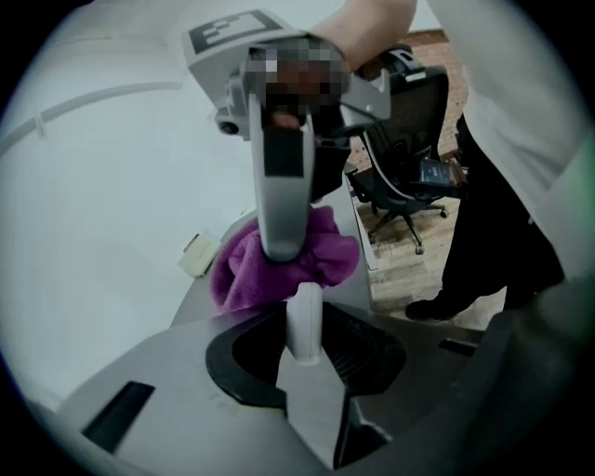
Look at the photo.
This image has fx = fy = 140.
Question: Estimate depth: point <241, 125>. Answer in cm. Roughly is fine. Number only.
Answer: 11

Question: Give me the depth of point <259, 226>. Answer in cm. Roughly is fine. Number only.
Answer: 9

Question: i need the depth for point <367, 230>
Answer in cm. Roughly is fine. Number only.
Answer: 115

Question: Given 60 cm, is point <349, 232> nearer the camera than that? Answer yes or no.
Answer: yes

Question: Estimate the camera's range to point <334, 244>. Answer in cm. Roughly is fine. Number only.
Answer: 10

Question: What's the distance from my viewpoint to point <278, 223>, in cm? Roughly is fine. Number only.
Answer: 9

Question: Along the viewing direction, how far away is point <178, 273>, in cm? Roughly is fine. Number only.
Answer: 55

